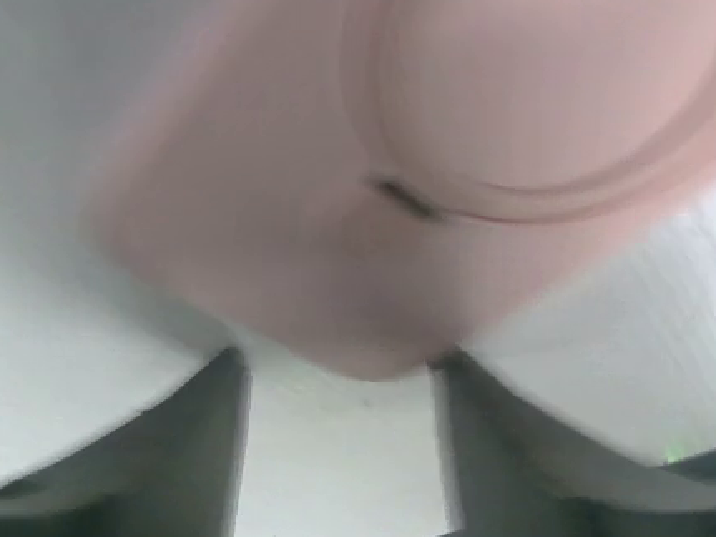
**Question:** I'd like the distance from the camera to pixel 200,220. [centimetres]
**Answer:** 11.1 cm

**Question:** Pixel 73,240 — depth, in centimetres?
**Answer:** 11.9 cm

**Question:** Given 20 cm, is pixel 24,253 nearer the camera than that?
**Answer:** Yep

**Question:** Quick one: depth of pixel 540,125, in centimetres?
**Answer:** 10.1 cm

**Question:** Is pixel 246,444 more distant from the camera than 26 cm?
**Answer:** Nope

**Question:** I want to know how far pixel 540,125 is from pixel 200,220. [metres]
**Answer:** 0.058 m

